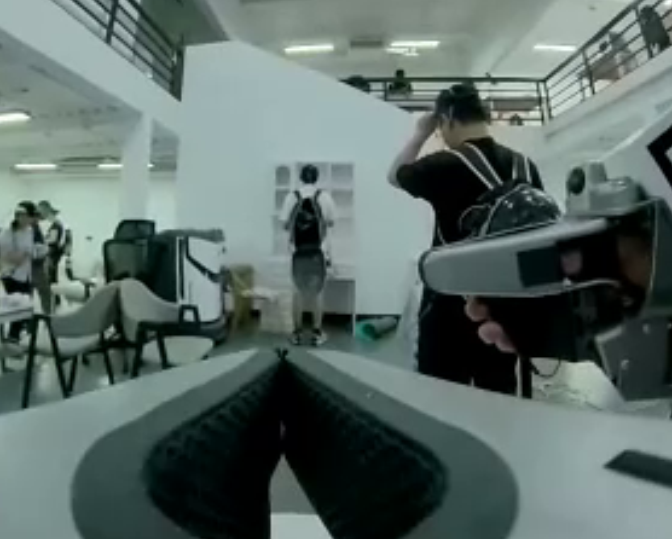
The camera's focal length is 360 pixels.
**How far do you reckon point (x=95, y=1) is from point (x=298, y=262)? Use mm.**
~3641 mm.

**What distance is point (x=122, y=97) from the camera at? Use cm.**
~327.7 cm.

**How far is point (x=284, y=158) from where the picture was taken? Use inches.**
~184.6 in.

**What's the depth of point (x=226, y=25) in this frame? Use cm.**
~608.1 cm.

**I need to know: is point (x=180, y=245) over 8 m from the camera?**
No.

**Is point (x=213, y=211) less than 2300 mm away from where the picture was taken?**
No.

